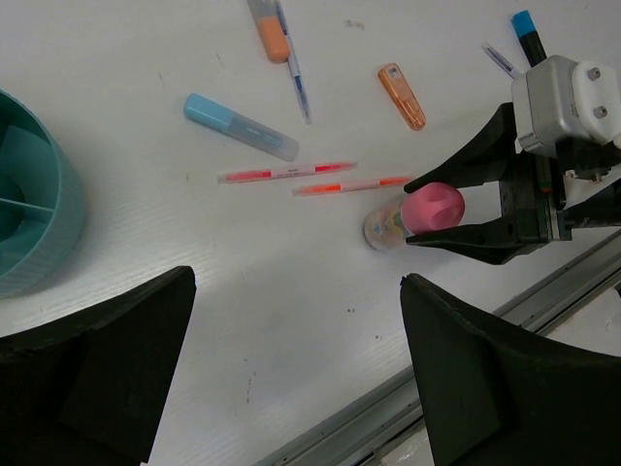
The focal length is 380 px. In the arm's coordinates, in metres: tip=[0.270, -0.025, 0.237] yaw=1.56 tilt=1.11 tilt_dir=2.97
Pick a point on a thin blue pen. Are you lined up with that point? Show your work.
Thin blue pen: pixel (294, 67)
Where the gripper would land if it went straight down: (232, 299)
Gap right in the picture ≈ 0.053 m
Gap up in the picture ≈ 0.252 m
Picture right, in the arm's axes = (cos(yaw), sin(yaw)) = (cos(1.56), sin(1.56)) = (0.011, 1.000)
Picture up, in the arm's axes = (-sin(yaw), cos(yaw)) = (-1.000, 0.011)
Move = gap right · picture right + gap up · picture up = 0.053 · (0.011, 1.000) + 0.252 · (-1.000, 0.011) = (-0.251, 0.056) m
New position = tip + move = (0.270, -0.025) + (-0.251, 0.056) = (0.019, 0.031) m
Length of the move = √((-0.251)² + 0.056²) = 0.257 m
Lined up (within 0.02 m)? 0.257 ≥ 0.02, so no
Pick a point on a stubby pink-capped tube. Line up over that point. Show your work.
Stubby pink-capped tube: pixel (434, 208)
Where the gripper would land if it went straight down: (232, 299)
Gap right in the picture ≈ 0.143 m
Gap up in the picture ≈ 0.071 m
Picture right, in the arm's axes = (cos(yaw), sin(yaw)) = (cos(1.56), sin(1.56)) = (0.011, 1.000)
Picture up, in the arm's axes = (-sin(yaw), cos(yaw)) = (-1.000, 0.011)
Move = gap right · picture right + gap up · picture up = 0.143 · (0.011, 1.000) + 0.071 · (-1.000, 0.011) = (-0.069, 0.144) m
New position = tip + move = (0.270, -0.025) + (-0.069, 0.144) = (0.201, 0.119) m
Length of the move = √((-0.069)² + 0.144²) = 0.160 m
Lined up to begin with (within 0.02 m)? 0.160 ≥ 0.02, so no
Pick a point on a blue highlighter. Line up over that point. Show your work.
Blue highlighter: pixel (201, 109)
Where the gripper would land if it went straight down: (232, 299)
Gap right in the picture ≈ -0.041 m
Gap up in the picture ≈ 0.179 m
Picture right, in the arm's axes = (cos(yaw), sin(yaw)) = (cos(1.56), sin(1.56)) = (0.011, 1.000)
Picture up, in the arm's axes = (-sin(yaw), cos(yaw)) = (-1.000, 0.011)
Move = gap right · picture right + gap up · picture up = -0.041 · (0.011, 1.000) + 0.179 · (-1.000, 0.011) = (-0.179, -0.039) m
New position = tip + move = (0.270, -0.025) + (-0.179, -0.039) = (0.091, -0.064) m
Length of the move = √((-0.179)² + (-0.039)²) = 0.183 m
Lined up to begin with (within 0.02 m)? 0.183 ≥ 0.02, so no
